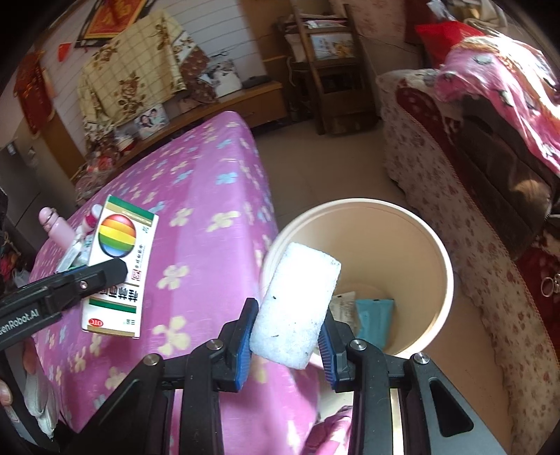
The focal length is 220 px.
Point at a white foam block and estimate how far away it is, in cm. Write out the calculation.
Pixel: (296, 305)
Edge pixels: (264, 296), (325, 315)
Apparent size = √((325 - 264)² + (315 - 296)²) = 64 px
Real size ≈ 2.9 cm
Depth = focal length × real size / apparent size = 220 × 2.9 / 64 = 10.0 cm
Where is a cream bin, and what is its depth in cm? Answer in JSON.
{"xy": [445, 266], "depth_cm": 22.4}
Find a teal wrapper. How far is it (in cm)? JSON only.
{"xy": [375, 315], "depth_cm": 42.1}
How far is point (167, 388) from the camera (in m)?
0.058
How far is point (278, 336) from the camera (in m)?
0.086
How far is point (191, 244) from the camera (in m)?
0.248
